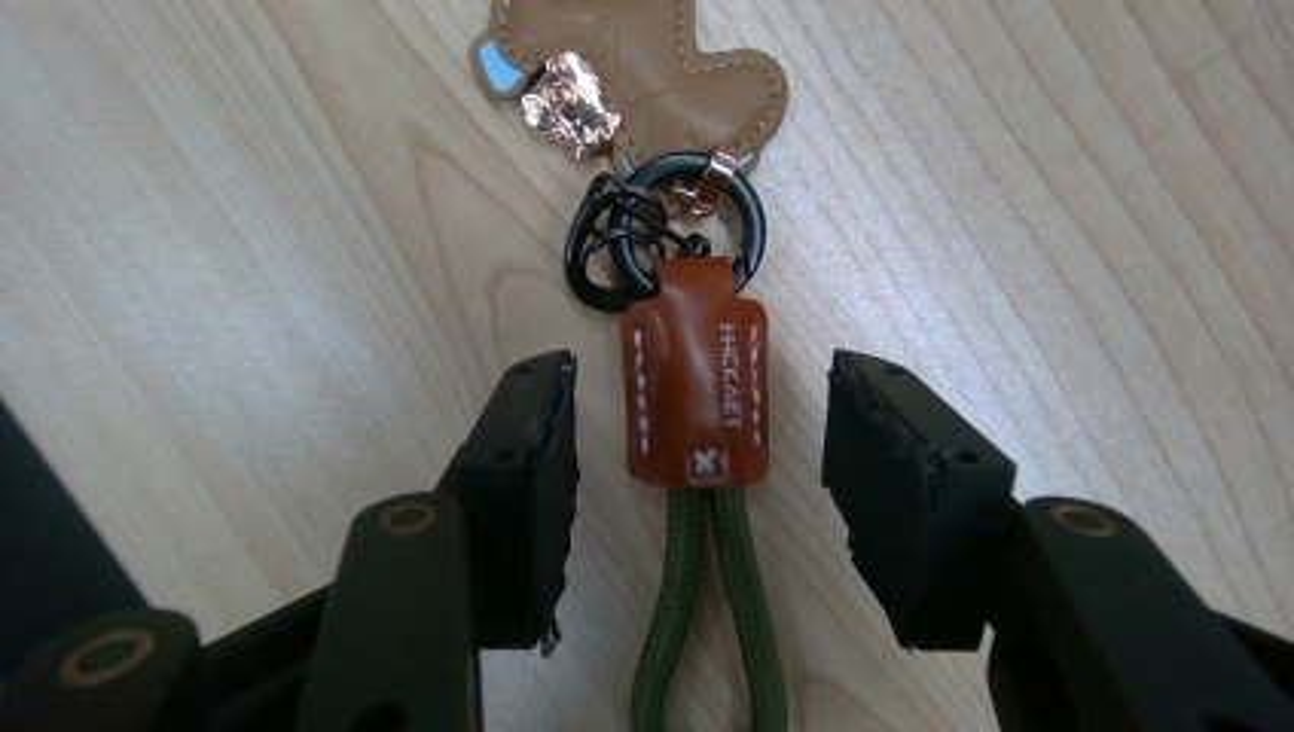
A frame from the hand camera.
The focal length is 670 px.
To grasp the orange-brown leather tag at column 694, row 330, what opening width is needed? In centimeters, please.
Close to 2.4 cm.

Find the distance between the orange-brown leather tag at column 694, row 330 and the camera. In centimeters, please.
11.3 cm or so.

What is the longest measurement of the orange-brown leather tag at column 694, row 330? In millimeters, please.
39 mm.

